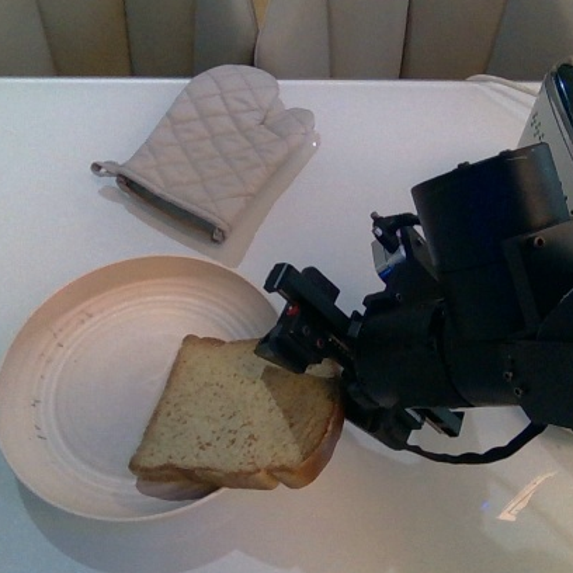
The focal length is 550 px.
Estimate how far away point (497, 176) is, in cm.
22.3
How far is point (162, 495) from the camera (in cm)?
37.5
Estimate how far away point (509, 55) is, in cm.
83.1
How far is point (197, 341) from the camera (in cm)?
44.5
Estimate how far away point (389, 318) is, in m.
0.30
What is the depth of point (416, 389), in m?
0.29
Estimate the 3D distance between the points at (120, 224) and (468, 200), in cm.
41.3
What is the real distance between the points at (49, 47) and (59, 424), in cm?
76.6
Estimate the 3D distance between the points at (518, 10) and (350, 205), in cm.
45.0
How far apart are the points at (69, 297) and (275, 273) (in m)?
0.26
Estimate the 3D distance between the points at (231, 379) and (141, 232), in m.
0.23
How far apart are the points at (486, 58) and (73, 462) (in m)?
0.82
